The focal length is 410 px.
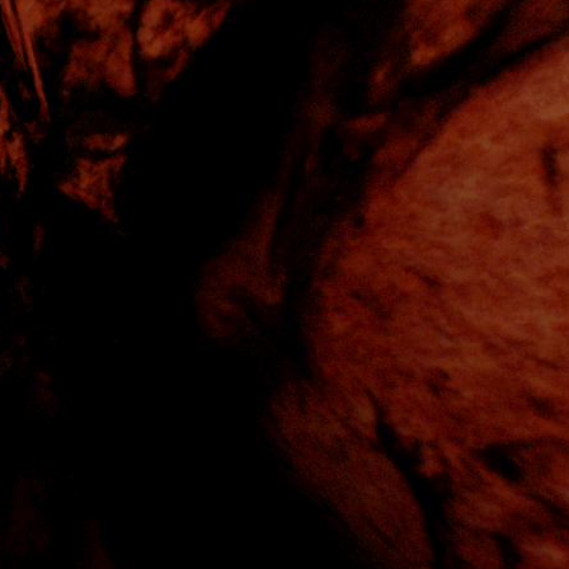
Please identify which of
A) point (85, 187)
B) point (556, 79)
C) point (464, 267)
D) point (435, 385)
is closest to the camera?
point (556, 79)

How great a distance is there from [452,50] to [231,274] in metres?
3.74

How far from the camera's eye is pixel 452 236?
12.0 ft

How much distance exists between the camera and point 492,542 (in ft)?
13.3

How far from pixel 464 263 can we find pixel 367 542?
3.79 meters

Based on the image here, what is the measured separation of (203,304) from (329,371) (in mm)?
2408

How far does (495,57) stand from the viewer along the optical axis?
123 inches

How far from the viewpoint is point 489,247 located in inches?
137

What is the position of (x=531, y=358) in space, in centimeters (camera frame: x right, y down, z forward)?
(197, 58, 348)

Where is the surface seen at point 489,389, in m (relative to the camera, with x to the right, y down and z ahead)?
(1.76, 0.89, 3.74)

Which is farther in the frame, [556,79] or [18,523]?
[18,523]

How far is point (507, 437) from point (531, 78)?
2916 mm

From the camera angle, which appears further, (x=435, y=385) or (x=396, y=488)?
(x=396, y=488)

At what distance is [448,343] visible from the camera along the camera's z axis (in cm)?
388

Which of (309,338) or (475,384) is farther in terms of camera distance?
(309,338)

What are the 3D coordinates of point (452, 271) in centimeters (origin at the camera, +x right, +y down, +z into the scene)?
(147, -13, 371)

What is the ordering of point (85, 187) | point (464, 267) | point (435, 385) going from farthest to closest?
point (85, 187) > point (435, 385) > point (464, 267)

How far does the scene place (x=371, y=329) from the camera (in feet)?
14.4

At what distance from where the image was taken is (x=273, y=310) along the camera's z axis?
17.7ft

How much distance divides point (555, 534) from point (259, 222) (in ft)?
13.4

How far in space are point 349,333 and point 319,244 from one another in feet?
3.39

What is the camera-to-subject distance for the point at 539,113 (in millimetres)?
3054

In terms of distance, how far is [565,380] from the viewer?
11.1 feet
